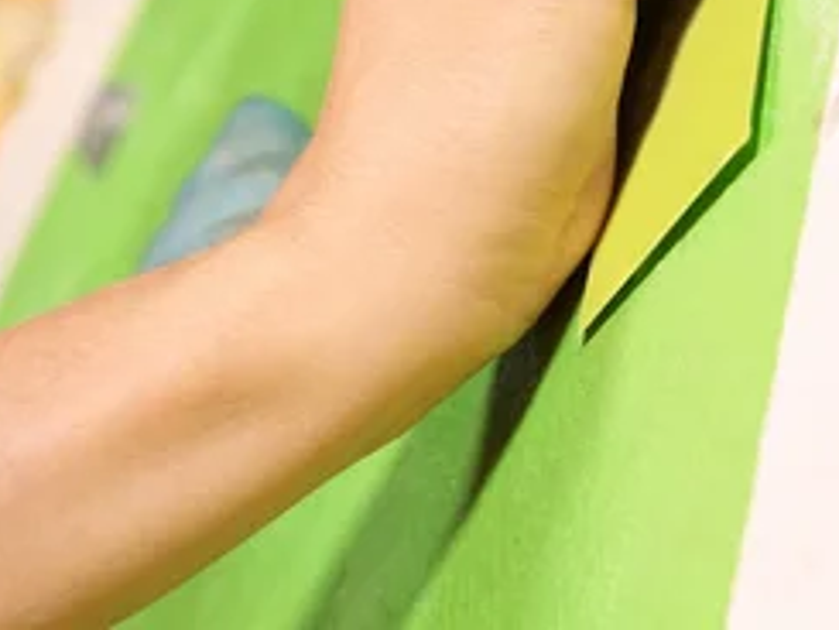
Estimate how far from the lens the blue hold at (231, 179) is. 80.9 cm
